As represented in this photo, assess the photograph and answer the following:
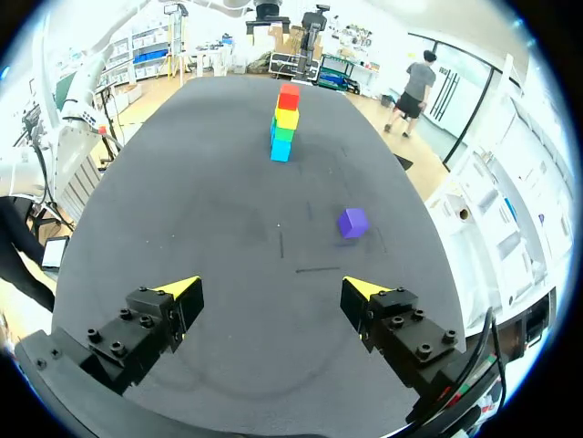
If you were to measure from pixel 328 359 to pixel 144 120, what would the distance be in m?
2.651

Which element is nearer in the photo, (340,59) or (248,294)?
(248,294)

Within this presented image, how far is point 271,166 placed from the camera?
31.9 centimetres

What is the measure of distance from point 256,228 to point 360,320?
18.5cm

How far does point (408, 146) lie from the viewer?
237.0 centimetres

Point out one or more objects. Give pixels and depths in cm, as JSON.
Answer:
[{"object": "purple cube", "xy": [352, 222], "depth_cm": 24.1}]

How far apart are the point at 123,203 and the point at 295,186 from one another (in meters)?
0.277

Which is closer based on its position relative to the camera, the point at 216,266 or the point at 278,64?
the point at 216,266

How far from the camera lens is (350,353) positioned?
0.525 feet

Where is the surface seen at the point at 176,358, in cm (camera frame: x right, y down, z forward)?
(-10.4, 14.6, 13.1)

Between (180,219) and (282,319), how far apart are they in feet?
0.578

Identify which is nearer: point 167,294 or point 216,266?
point 167,294

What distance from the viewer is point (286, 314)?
18.3 centimetres

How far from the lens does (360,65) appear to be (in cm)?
300.6

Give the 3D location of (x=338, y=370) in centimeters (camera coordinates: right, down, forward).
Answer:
(6.3, 16.9, 14.7)

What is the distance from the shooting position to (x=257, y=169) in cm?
31.0

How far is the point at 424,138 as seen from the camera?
292.7 centimetres

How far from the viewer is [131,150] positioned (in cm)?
30.1
